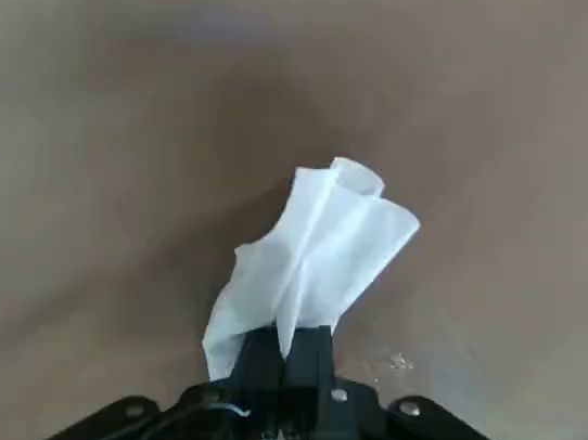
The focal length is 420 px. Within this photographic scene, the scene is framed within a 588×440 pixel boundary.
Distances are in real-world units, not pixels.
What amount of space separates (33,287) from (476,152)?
0.163 meters

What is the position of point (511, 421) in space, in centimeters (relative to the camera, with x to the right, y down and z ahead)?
(12.4, 11.5, 23.2)

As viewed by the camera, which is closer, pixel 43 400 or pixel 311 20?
pixel 311 20

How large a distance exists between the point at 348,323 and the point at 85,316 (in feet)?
0.334

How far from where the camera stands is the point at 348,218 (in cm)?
14.7

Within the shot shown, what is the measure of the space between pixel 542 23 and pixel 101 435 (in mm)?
167

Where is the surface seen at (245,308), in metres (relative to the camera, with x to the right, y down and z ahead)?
(-0.017, 0.031, 0.151)

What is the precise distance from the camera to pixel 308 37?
0.404 ft

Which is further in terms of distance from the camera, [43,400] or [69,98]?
[43,400]

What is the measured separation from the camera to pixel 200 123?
13.0 cm

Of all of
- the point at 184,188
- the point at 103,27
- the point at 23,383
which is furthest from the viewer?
the point at 23,383

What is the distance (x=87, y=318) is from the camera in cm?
15.6

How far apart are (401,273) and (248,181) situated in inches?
2.92

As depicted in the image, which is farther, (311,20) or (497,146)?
(497,146)

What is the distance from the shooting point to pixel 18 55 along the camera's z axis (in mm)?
115

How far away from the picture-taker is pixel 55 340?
0.159 meters

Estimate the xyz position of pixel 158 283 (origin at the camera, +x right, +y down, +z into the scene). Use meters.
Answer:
(-0.049, 0.023, 0.154)

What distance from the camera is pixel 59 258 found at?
5.66 inches

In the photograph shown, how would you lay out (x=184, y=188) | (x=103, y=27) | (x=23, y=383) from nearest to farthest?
(x=103, y=27)
(x=184, y=188)
(x=23, y=383)

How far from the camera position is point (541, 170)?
0.157 metres

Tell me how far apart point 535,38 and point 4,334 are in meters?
0.210

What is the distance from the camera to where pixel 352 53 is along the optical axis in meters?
0.127

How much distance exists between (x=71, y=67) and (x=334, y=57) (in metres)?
0.075
